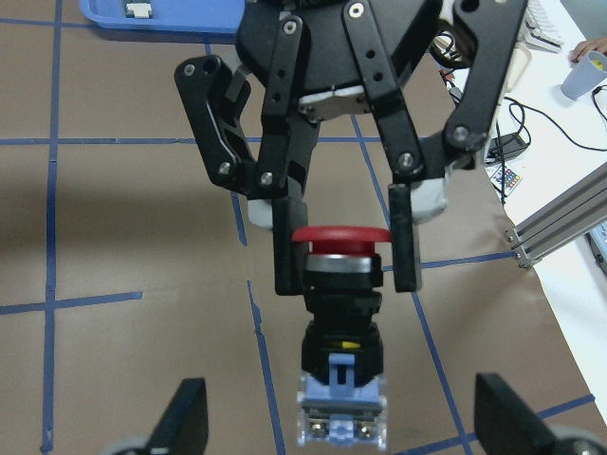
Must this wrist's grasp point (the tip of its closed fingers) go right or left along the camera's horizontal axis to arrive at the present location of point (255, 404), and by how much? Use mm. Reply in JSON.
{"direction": "left", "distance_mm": 71}

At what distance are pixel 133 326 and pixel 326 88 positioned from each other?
445 millimetres

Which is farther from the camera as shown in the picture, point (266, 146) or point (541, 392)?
point (541, 392)

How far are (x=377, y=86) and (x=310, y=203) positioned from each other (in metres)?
0.518

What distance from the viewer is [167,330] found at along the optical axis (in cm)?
53.3

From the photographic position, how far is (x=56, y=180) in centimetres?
58.6

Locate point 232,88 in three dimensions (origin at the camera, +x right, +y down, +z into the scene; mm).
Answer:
(-32, -62, 197)

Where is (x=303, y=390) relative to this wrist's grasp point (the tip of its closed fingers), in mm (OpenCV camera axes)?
(-13, 0, -4)

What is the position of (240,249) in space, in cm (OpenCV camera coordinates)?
(-9.0, 3.1, 60.9)

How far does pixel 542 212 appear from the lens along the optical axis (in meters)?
0.678

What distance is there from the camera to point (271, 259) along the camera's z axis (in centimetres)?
61.5

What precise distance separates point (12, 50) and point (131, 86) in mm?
180

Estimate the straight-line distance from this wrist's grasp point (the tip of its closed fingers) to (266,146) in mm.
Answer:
96

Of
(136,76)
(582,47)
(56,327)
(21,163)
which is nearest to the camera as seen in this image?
(56,327)

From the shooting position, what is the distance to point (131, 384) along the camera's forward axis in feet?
1.624

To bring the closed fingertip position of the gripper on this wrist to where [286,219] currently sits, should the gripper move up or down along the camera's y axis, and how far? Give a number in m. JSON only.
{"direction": "up", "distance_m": 0.061}

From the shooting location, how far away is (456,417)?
0.578 metres

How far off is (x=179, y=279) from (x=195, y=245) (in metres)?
0.053

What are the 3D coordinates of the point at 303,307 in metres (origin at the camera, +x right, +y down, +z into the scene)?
(-0.003, 0.108, 0.593)

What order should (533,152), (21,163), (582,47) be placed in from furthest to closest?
(582,47) → (533,152) → (21,163)

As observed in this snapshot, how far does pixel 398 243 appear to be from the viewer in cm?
15.6

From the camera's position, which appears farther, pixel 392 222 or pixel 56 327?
pixel 56 327

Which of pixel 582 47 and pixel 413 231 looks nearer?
pixel 413 231

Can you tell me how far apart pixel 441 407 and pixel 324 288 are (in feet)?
1.639

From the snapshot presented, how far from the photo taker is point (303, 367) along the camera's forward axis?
158 millimetres

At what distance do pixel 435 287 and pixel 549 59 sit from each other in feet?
2.810

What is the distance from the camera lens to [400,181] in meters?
0.163
